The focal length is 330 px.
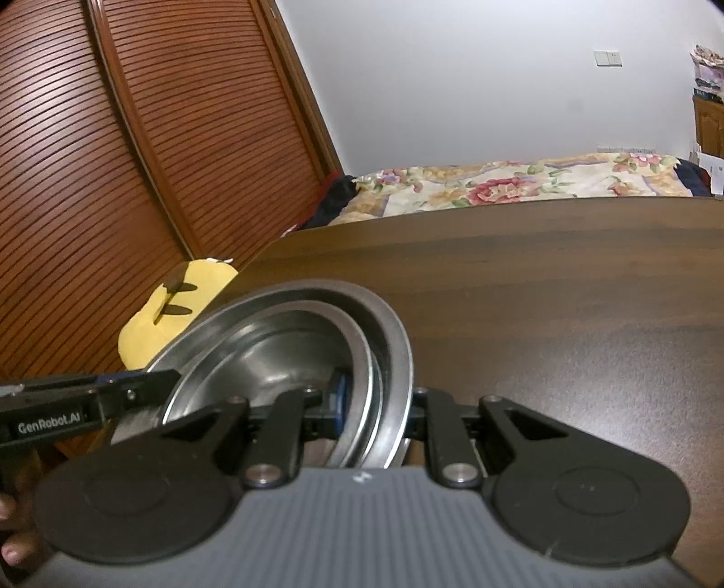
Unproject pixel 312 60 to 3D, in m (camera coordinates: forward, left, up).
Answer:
(1.929, 0.358, 1.679)

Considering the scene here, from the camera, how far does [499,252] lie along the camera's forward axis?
11.68 inches

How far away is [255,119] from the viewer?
3.442 feet

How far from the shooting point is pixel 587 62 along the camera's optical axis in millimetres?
1241

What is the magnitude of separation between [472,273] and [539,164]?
3.950 feet

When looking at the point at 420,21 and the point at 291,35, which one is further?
the point at 291,35

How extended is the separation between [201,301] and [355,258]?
498 millimetres

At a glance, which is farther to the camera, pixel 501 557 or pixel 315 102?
pixel 315 102

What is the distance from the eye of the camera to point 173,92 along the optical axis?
2.453 ft

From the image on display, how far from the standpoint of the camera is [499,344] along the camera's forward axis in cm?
21.1

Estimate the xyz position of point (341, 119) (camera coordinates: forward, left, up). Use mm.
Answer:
(2171, 155, 1283)

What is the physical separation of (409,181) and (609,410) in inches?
52.58

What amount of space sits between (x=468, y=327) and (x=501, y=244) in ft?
0.387

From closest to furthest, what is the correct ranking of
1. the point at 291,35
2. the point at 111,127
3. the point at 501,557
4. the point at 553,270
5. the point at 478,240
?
the point at 501,557
the point at 553,270
the point at 478,240
the point at 111,127
the point at 291,35

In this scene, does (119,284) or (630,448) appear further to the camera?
(119,284)

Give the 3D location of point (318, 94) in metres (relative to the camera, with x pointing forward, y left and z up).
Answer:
(2.099, 0.323, 1.469)

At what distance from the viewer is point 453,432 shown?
7.1 cm

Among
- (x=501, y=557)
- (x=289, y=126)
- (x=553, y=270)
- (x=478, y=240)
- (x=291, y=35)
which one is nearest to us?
(x=501, y=557)

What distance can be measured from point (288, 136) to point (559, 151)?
161.3cm

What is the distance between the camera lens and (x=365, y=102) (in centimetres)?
202.3

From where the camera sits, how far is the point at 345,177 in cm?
135.0

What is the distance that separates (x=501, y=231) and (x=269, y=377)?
27.0cm

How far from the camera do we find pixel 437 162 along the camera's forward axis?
210.5 cm
